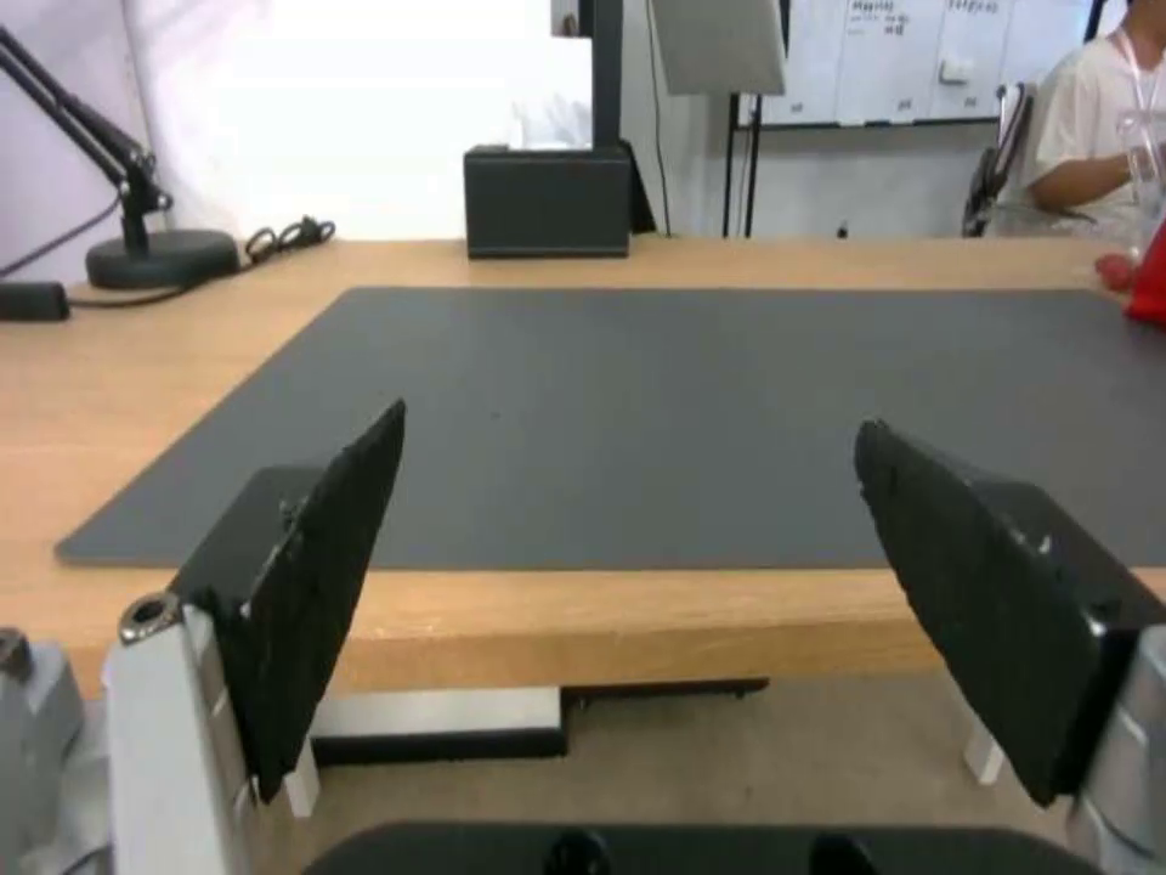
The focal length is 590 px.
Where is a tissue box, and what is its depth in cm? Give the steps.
Pixel: (536, 204)
Edges: (465, 202), (629, 202)
Size in the image = 629 - 465 = 164 px
Actual size: about 19.8 cm
Distance = focal length * actual size / size in the image = 590 * 19.8 / 164 = 71.2 cm
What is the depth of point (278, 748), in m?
0.087
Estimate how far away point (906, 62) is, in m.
2.642
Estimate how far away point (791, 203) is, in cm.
296.4
